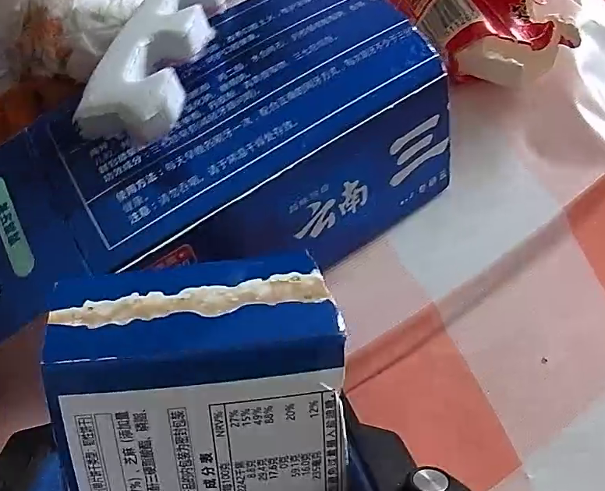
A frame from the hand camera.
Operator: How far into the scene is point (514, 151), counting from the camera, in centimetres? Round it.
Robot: Looks like 19 centimetres.
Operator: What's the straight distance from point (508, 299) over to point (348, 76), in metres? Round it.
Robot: Roughly 0.10 metres in a straight line.
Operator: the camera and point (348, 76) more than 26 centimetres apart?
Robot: no
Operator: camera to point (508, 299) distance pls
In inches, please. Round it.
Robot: I'd estimate 7 inches.
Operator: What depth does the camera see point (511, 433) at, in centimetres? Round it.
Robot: Depth: 15 centimetres.
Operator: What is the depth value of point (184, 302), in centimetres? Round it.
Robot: It's about 9 centimetres away.
